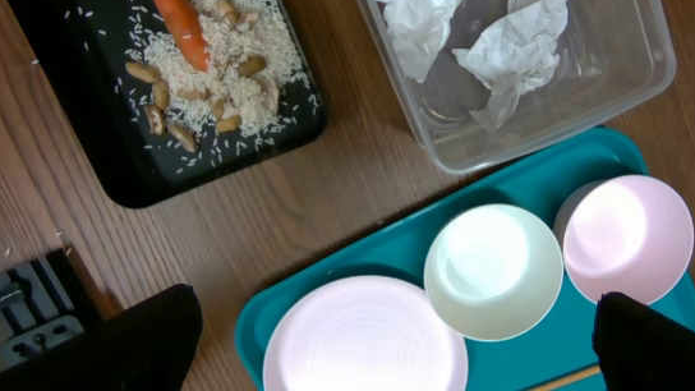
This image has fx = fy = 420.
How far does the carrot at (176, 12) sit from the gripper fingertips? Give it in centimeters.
32.1
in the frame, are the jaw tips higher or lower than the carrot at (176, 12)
lower
